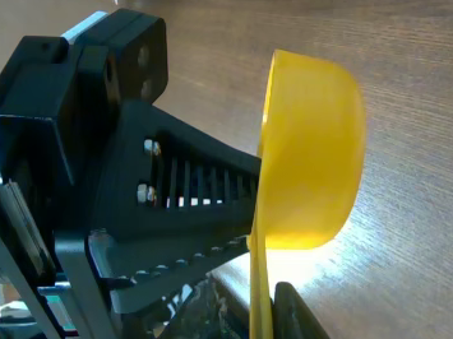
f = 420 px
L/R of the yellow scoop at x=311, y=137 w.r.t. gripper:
right
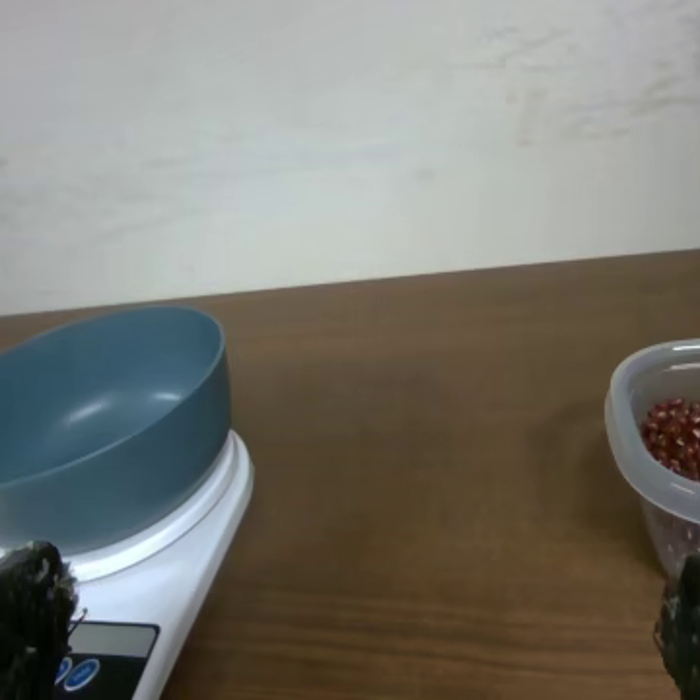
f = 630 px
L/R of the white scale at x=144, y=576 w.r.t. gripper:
left
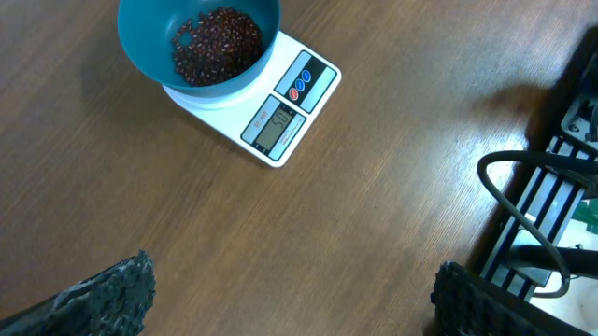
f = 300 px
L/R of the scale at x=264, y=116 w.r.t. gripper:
left
